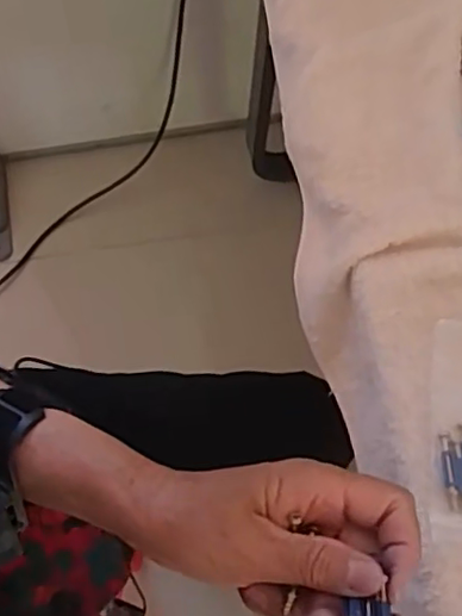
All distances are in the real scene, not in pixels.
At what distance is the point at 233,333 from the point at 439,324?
963 mm

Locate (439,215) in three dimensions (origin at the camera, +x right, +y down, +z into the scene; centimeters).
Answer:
(11.5, -5.0, 41.3)

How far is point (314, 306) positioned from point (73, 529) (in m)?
0.234

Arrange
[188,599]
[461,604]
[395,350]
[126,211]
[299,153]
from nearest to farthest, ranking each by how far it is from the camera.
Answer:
1. [461,604]
2. [395,350]
3. [299,153]
4. [188,599]
5. [126,211]

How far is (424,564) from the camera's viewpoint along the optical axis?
348 mm

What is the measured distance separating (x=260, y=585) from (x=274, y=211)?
1.044 metres

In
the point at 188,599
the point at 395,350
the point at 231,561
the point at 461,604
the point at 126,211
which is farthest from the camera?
the point at 126,211

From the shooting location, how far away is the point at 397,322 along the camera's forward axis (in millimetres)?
402

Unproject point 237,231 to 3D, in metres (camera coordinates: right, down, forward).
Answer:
(0.010, -0.133, 1.305)

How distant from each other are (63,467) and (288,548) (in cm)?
11.2

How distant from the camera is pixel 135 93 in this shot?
1273mm

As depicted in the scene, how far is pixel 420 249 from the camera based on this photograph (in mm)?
411

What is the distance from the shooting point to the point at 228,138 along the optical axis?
4.368ft

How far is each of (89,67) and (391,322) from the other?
98.2 cm

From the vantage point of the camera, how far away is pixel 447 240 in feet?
1.351

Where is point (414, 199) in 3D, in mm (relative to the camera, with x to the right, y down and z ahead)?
(102, -59, 416)

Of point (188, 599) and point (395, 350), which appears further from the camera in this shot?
point (188, 599)

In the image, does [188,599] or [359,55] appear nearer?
[359,55]

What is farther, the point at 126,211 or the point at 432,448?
the point at 126,211

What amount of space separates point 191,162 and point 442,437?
1017mm

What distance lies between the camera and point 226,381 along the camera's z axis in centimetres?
66.7

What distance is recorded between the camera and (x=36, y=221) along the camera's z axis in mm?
1287

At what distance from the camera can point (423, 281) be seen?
405 mm
